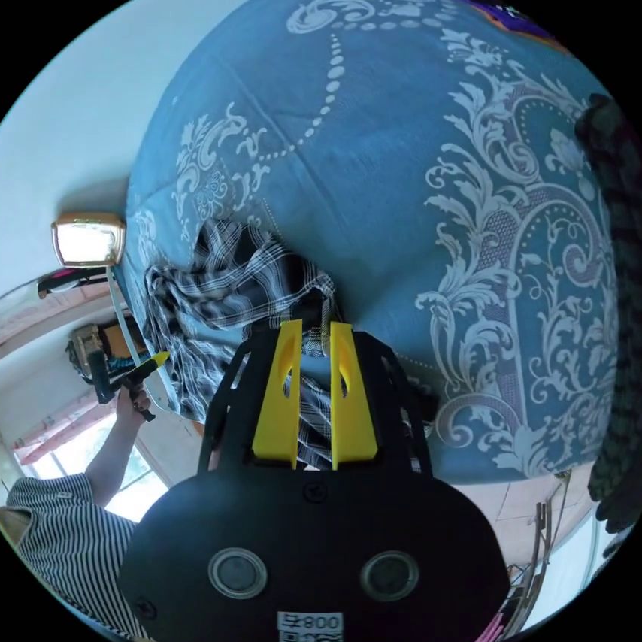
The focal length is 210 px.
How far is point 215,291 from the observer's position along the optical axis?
0.266m

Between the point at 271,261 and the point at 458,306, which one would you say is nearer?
the point at 458,306

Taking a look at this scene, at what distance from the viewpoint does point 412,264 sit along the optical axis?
14.0 cm

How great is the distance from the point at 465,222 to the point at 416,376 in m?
0.122

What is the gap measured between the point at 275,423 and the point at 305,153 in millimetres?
201

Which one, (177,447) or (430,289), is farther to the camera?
(177,447)

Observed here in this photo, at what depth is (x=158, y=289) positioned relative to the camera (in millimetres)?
378

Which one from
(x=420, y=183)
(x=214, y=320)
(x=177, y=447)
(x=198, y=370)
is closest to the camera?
(x=420, y=183)

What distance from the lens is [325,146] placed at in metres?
0.141

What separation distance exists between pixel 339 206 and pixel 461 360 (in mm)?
152

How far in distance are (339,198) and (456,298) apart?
0.115 m

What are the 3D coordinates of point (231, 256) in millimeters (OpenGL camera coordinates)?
(-103, 75, -225)

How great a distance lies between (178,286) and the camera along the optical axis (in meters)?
0.344

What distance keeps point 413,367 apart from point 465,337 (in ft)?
0.159

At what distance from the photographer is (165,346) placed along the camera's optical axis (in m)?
0.512

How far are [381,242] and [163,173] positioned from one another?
17.58 inches

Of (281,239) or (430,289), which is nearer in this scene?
(430,289)

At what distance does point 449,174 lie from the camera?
0.105 meters

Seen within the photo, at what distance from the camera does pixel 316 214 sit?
0.550 ft

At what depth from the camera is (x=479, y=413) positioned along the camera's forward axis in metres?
0.136

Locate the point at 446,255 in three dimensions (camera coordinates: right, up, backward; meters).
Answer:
(0.085, 0.044, -0.125)

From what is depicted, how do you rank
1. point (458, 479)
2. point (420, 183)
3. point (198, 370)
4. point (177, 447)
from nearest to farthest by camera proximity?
point (420, 183), point (458, 479), point (198, 370), point (177, 447)

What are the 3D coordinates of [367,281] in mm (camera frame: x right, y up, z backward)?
(37, 31, -163)
